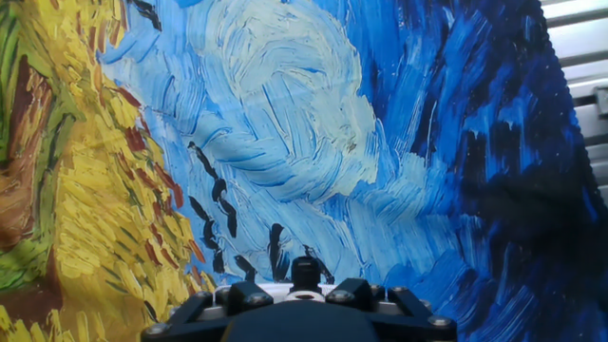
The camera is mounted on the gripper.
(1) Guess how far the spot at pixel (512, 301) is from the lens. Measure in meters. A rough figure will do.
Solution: 0.41 m.
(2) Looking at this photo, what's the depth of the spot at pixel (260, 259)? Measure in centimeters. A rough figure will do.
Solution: Its depth is about 41 cm.
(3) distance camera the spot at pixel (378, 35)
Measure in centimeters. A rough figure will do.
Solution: It's roughly 41 cm from the lens.
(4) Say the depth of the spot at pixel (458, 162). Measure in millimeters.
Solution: Roughly 411 mm.
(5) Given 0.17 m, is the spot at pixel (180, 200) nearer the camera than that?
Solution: No.
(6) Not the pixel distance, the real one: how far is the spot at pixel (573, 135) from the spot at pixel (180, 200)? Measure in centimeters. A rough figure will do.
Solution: Close to 38 cm.
